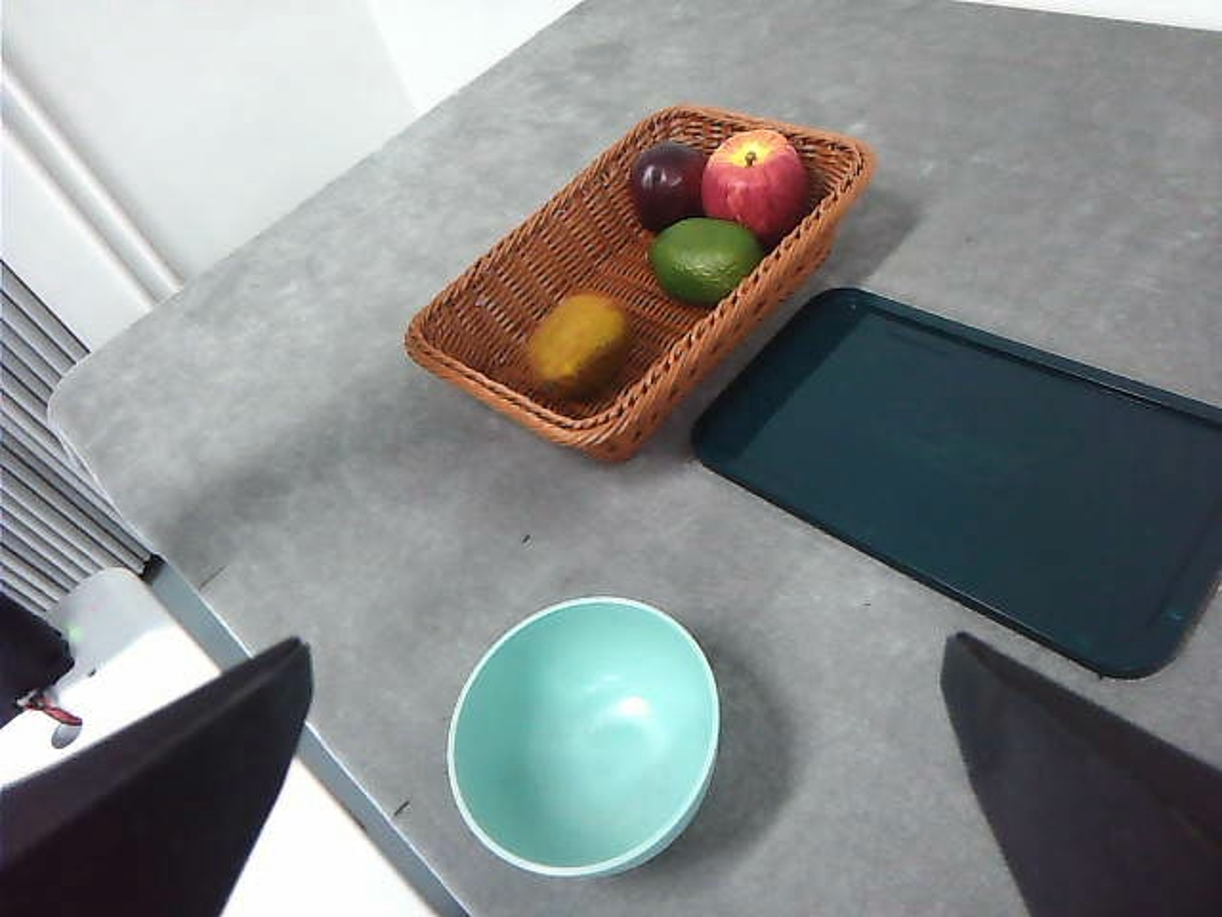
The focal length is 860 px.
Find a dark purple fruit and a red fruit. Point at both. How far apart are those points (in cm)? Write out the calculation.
Dark purple fruit: pixel (663, 182), depth ≈ 58.7 cm
Red fruit: pixel (757, 186), depth ≈ 54.5 cm
Offset across the image ≈ 5.9 cm
Depth offset = 58.7 - 54.5 = 4.2 cm
Distance = √(offset across the image² + depth offset²) = √(5.9² + 4.2²) = 7.2 cm
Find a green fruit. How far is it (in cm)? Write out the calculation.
Position in the image: (701, 256)
Opposite edges: (666, 290), (733, 224)
Span in the image = √((733 - 666)² + (290 - 224)²) = 94 px
True span ≈ 5.8 cm
Distance from the camera = focal length · true span / span in the image = 860 · 5.8 / 94 = 53.1 cm
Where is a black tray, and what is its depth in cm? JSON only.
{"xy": [1041, 486], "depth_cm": 44.0}
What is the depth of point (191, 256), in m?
1.43
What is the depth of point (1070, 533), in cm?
42.0
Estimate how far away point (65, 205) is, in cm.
126.4
